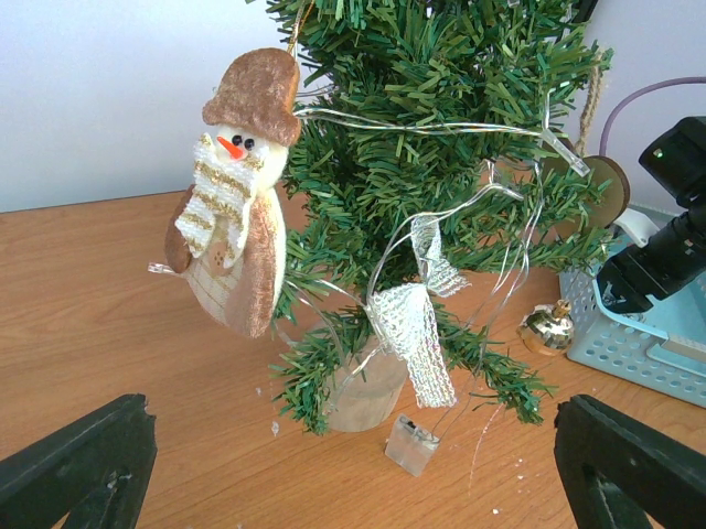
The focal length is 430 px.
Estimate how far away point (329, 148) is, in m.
0.225
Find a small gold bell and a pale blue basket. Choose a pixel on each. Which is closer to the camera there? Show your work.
Small gold bell: pixel (545, 330), depth: about 30.2 cm
Pale blue basket: pixel (655, 352), depth: about 42.4 cm
Compare the depths: 30.2 < 42.4
Answer: small gold bell
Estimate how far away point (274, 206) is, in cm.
17.4
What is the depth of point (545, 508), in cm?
34.6
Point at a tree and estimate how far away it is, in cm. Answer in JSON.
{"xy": [351, 38], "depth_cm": 19.5}
